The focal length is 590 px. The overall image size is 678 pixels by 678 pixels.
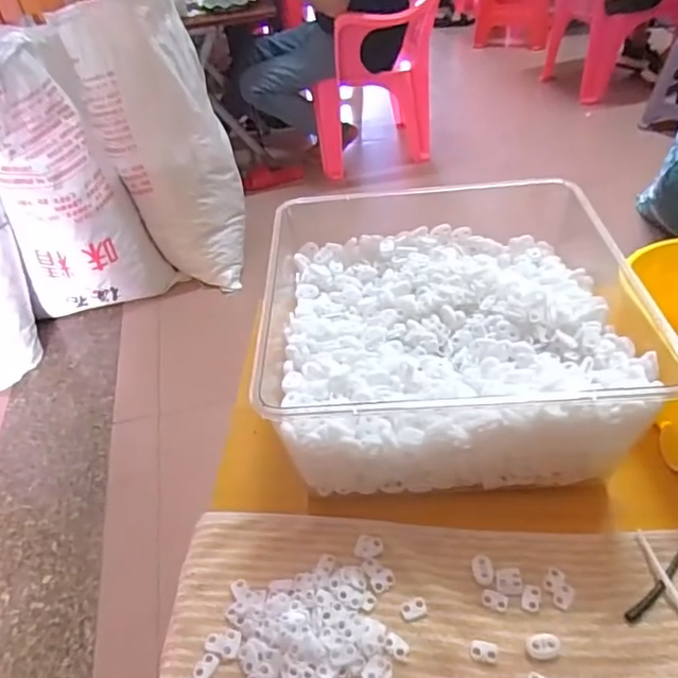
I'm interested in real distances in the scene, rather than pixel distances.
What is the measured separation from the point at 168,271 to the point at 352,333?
1238 mm

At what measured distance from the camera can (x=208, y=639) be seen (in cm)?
42.3

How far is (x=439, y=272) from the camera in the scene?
0.574m

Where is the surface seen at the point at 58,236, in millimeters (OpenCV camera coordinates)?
(-668, -245, 1407)

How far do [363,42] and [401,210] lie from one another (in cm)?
59.4

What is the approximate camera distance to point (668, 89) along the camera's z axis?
2.062 m

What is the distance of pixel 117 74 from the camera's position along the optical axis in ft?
4.518

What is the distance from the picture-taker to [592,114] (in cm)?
240.6

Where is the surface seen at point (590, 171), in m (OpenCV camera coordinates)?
(0.765, -0.509, 1.807)

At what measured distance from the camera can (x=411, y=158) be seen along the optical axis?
2.141 metres

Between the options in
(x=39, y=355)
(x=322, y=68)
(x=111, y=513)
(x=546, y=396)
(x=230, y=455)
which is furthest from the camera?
(x=322, y=68)

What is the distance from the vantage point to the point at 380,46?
74.59 inches

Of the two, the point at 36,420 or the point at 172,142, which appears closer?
the point at 36,420

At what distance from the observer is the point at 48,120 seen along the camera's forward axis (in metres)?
1.318

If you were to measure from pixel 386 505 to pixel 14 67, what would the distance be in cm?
121.3

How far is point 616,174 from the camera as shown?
5.951 feet

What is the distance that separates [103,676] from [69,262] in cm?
94.8

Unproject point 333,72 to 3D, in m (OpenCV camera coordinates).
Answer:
(-0.017, -0.841, 1.872)

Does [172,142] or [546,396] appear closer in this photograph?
[546,396]

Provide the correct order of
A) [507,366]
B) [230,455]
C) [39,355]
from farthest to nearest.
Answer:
[39,355] > [230,455] > [507,366]

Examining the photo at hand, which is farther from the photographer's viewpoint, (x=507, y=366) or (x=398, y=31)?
(x=398, y=31)

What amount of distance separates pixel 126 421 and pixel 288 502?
864 mm

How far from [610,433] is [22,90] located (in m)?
1.327
